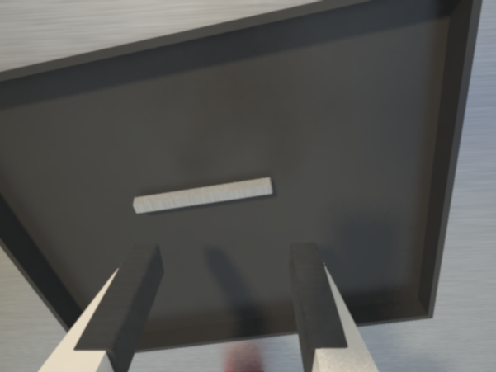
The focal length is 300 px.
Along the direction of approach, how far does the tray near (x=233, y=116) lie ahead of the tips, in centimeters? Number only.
4.1
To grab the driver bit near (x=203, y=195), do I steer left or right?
left
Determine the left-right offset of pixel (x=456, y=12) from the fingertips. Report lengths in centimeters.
right: 7.9
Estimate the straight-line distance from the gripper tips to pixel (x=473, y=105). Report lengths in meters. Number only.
0.119
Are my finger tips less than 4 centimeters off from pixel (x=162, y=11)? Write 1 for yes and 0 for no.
0
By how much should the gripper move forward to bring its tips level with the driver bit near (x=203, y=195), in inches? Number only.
1.3
